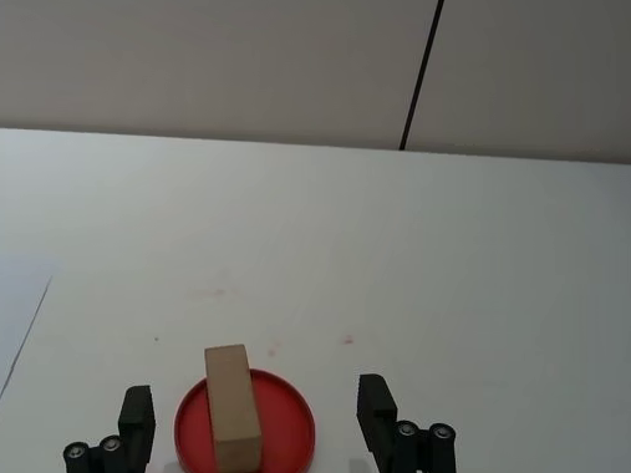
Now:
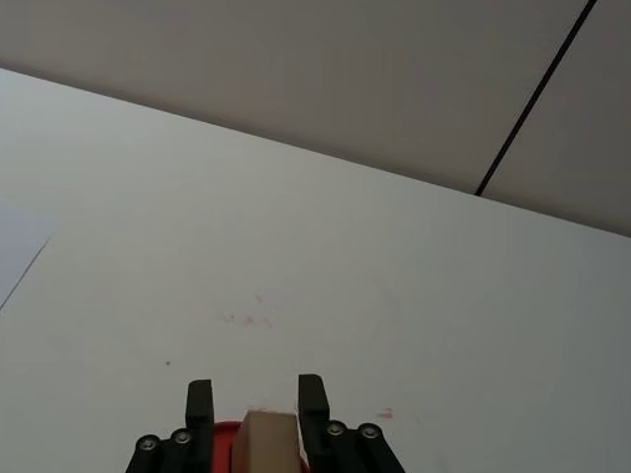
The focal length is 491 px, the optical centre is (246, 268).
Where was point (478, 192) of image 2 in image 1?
[401, 146]
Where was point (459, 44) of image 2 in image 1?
[351, 23]
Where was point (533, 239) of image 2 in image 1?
[455, 177]
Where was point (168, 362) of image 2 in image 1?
[157, 341]
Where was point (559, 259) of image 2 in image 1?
[480, 189]
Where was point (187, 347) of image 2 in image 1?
[170, 326]
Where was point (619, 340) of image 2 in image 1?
[539, 244]
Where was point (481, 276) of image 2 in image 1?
[413, 217]
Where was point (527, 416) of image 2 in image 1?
[470, 321]
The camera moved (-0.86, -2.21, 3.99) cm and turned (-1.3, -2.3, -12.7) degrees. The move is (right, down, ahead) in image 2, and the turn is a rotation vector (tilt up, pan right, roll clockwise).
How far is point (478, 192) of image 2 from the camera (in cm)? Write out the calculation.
Match in image 1: (401, 146)
Lens distortion: small
Without the rotation = (401, 146) rotated by (1.3, 2.3, 12.7) degrees = (449, 172)
Disparity in x = 449 - 478 = -29 px
Pixels from centre = 449 - 246 = 203 px
Depth = (focal length · move right - pixels from centre · move ahead) / disparity = (491 · (-0.86) - 203 · 3.99) / (-29) = (-422.26 - 809.97) / (-29) = -1232.23 / (-29) = 42.5 cm
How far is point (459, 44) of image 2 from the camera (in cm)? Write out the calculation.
Match in image 1: (351, 23)
Lens distortion: small
Without the rotation = (351, 23) rotated by (1.3, 2.3, 12.7) degrees = (427, 38)
Disparity in x = 427 - 459 = -32 px
Pixels from centre = 427 - 246 = 181 px
Depth = (focal length · move right - pixels from centre · move ahead) / disparity = (491 · (-0.86) - 181 · 3.99) / (-32) = (-422.26 - 722.19) / (-32) = -1144.45 / (-32) = 35.8 cm
